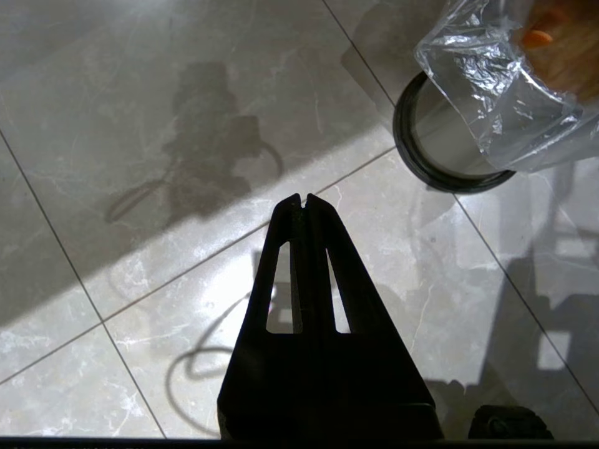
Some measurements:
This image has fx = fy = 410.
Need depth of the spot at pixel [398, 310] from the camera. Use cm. 69.3 cm
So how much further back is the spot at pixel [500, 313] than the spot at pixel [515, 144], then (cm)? 27.5 cm
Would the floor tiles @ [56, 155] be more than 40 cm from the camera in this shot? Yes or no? yes
